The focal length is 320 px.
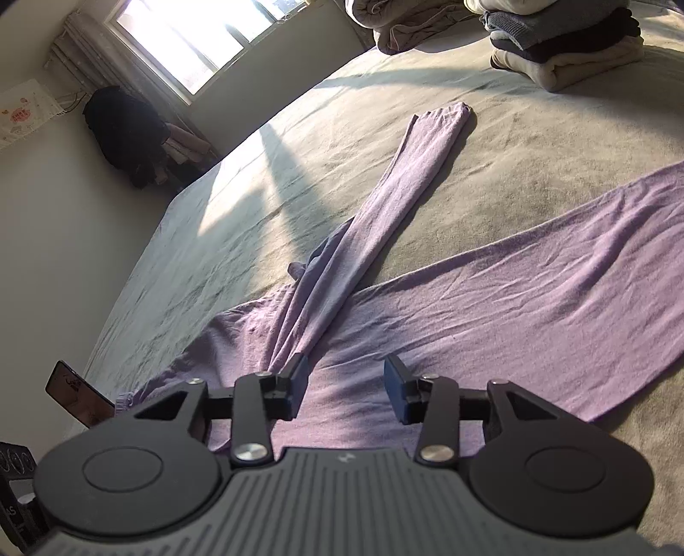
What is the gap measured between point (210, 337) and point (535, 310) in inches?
12.45

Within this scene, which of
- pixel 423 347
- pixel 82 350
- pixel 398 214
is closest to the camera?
pixel 423 347

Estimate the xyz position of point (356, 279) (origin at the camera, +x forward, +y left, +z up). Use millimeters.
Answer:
(258, -10, 4)

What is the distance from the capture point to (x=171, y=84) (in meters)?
2.012

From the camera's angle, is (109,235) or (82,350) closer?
(82,350)

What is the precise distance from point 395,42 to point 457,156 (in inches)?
30.06

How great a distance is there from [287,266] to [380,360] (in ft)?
0.628

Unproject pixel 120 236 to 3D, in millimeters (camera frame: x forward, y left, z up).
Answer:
(1889, 1627, 348)

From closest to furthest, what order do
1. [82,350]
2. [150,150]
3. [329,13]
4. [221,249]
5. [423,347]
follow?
[423,347], [221,249], [82,350], [329,13], [150,150]

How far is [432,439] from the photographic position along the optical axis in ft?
0.204

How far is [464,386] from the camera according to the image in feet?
0.515

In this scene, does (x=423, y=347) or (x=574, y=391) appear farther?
(x=423, y=347)

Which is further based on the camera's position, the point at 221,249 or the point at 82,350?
the point at 82,350

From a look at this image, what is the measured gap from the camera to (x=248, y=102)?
219.4 cm

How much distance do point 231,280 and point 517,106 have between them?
1.415 feet

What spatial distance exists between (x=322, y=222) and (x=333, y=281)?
0.389 ft

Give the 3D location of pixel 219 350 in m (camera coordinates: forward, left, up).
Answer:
(0.320, 0.135, -0.072)

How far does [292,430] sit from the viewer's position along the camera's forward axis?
0.686ft

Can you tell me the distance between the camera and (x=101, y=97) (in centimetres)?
167.8

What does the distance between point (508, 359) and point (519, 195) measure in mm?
128

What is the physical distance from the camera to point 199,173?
7.888ft

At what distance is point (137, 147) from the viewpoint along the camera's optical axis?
6.345 feet

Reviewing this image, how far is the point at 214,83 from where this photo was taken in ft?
6.743
